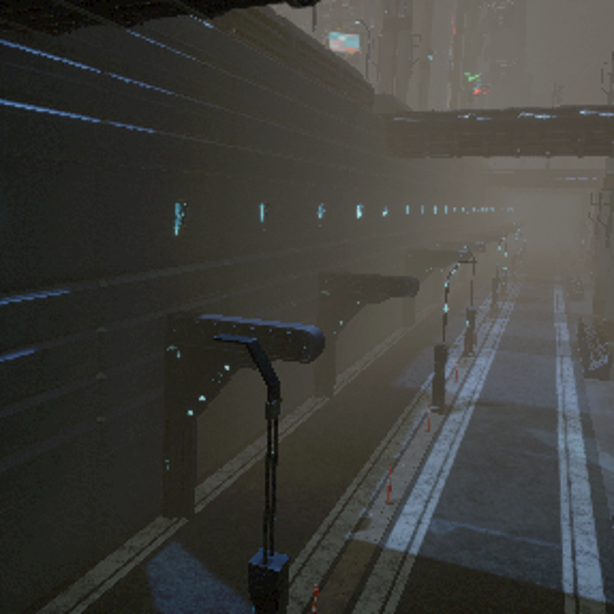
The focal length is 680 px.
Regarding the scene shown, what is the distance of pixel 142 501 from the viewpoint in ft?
51.9

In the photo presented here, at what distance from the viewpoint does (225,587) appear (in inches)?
541

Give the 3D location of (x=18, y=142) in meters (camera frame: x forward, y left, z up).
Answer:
(10.36, 4.68, 2.68)

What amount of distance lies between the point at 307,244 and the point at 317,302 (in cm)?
231

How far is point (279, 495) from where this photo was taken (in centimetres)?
1827

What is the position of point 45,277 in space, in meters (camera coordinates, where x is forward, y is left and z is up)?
(11.68, 4.70, 0.54)

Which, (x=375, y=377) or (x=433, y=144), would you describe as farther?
(x=433, y=144)

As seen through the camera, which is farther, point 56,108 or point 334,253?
point 334,253

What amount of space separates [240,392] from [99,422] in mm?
7731

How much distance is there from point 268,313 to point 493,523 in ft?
28.6

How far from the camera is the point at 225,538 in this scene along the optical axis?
1570cm

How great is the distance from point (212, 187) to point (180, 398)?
574 cm

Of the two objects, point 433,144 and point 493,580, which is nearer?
point 493,580

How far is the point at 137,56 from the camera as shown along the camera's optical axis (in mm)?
13494

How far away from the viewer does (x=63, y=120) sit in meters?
11.4

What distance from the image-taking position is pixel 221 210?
60.8ft

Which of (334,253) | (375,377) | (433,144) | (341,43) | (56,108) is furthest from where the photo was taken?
(341,43)

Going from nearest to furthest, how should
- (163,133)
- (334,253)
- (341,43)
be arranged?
(163,133), (334,253), (341,43)

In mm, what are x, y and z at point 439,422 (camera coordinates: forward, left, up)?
(25614, -4432, -4012)

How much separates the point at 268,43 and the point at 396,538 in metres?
14.6

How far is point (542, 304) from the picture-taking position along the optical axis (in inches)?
2320

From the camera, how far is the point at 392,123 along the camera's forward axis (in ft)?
116

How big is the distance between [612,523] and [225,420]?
992 cm
